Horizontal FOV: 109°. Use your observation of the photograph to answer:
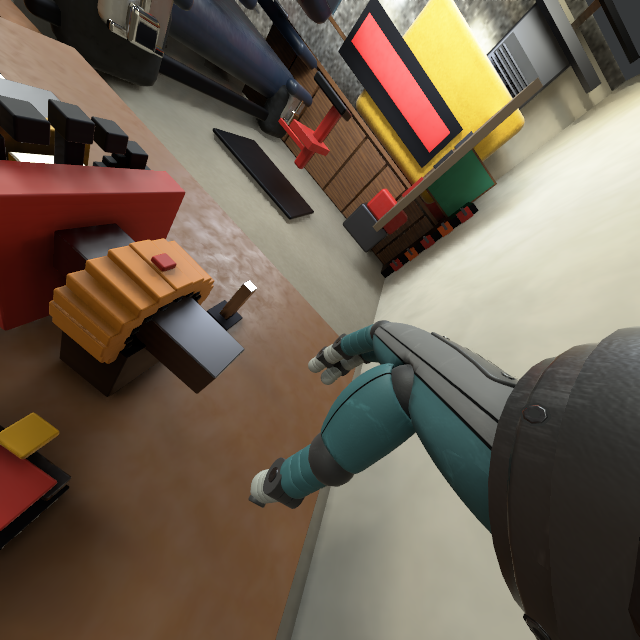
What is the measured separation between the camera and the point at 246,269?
65.7cm

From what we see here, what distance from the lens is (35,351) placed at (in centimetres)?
29.6

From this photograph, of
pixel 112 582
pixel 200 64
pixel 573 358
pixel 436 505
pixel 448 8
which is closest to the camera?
pixel 573 358

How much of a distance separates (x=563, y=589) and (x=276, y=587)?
0.496 m

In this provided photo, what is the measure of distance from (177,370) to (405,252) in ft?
14.783

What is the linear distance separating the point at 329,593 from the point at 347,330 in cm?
187.9

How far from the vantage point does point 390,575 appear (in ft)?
2.796

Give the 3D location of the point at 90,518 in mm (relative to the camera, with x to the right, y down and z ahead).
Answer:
(-263, 227, 260)

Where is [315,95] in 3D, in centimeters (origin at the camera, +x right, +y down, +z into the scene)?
(-7.8, -389.2, 393.6)

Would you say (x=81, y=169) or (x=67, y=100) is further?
(x=67, y=100)

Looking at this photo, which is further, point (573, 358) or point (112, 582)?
point (112, 582)

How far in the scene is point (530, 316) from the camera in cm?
131.1

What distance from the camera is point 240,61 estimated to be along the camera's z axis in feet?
8.755

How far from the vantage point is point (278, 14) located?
320.4cm

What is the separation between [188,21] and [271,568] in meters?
3.659

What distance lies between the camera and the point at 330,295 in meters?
2.642

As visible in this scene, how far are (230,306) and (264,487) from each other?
0.438 meters

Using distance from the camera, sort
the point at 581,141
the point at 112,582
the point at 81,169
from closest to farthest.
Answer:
the point at 81,169 → the point at 112,582 → the point at 581,141

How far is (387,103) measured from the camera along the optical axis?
365.6cm

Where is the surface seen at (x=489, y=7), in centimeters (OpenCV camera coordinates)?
(258.5, -476.5, 346.2)

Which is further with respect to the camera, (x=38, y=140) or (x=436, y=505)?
(x=436, y=505)

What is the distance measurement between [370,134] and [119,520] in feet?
17.152

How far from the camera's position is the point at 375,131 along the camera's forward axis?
12.952 ft
